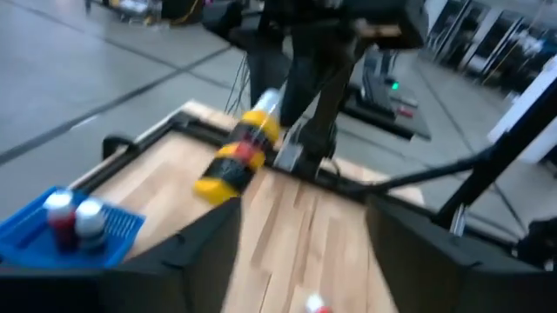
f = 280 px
Input: What's the distance from my viewpoint to the bottle at (x=223, y=183)? A rough figure will do. Tell me briefly.
Output: Close to 7 in.
Input: 0.5 in wide hole, the bottle at (x=223, y=183) pass or not
Output: nope
